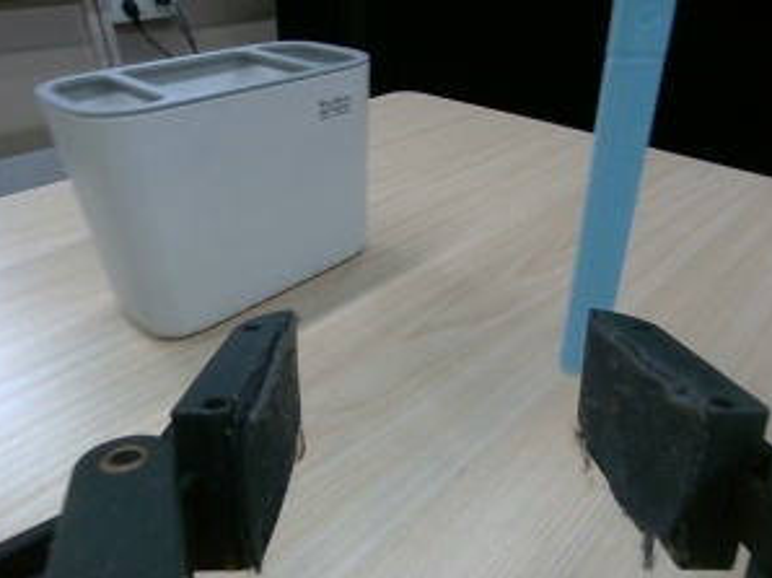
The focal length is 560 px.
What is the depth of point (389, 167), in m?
0.47
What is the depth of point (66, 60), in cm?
139.1
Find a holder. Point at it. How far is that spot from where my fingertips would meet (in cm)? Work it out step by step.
Where the fingertips would meet: at (444, 348), depth ≈ 11.4 cm
Holder: at (211, 182), depth ≈ 24.6 cm
Forward = object depth - fingertip depth = 24.6 - 11.4 = 13.2 cm
Right of the fingertips ≈ -9.1 cm
Down from the fingertips ≈ -6.4 cm
Total distance = √(forward² + right² + down²) = √(13.2² + (-9.1)² + (-6.4)²) = 17.3 cm
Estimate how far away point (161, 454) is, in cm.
6.8
